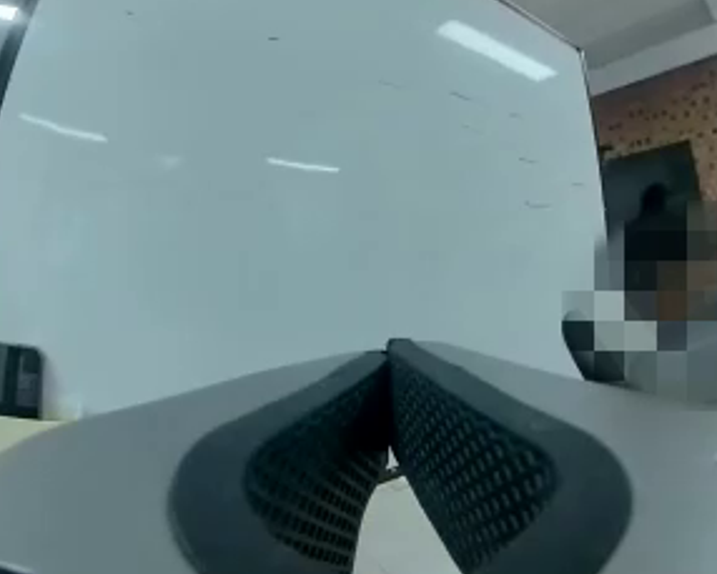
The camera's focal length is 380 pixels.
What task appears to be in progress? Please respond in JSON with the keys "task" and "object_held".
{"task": "unclear; the gripper is facing a large white surface", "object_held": null}
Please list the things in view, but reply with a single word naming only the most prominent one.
Whiteboard
What distance is the spot at pixel (650, 36) from the camera at, in inches?
approx. 76.2 inches
Which is more close to camera, the spot at pixel (261, 171) or the spot at pixel (663, 166)?
the spot at pixel (261, 171)
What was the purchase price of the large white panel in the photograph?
The purchase price cannot be determined from the photograph.
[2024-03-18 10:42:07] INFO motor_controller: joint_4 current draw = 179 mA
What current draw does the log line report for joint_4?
179 mA
Compute the depth of the spot at pixel (402, 41) in camera coordinates. In inches, please.
approx. 19.4 inches
How far off is the whiteboard @ (307, 184) from whoever took this picture, in inches?
approx. 17.0 inches
